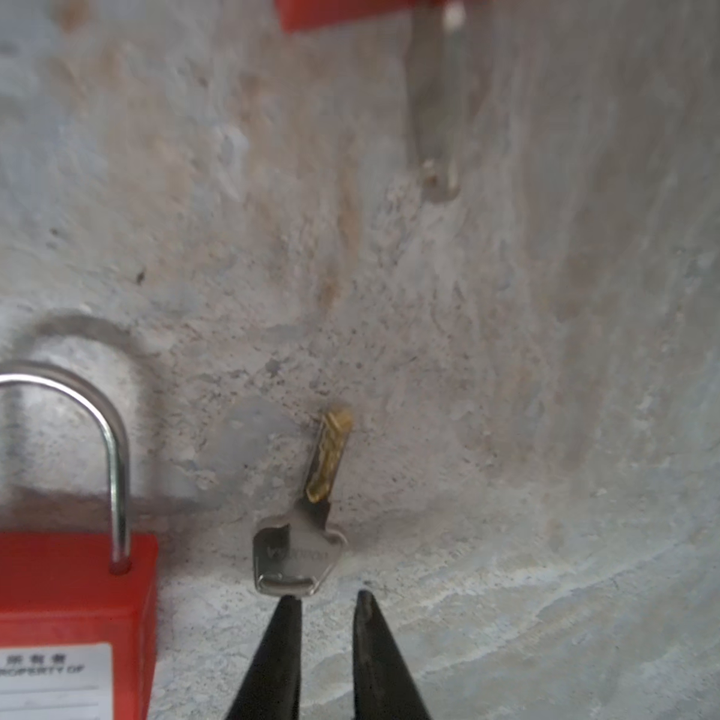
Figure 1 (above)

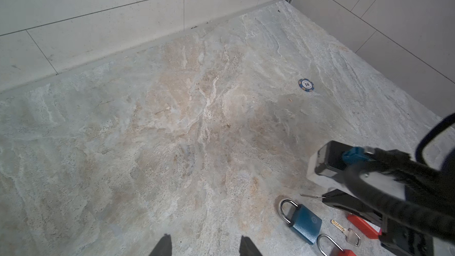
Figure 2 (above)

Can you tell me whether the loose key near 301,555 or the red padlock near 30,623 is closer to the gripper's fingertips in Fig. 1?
The loose key

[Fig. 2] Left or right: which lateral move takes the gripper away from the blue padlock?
Left

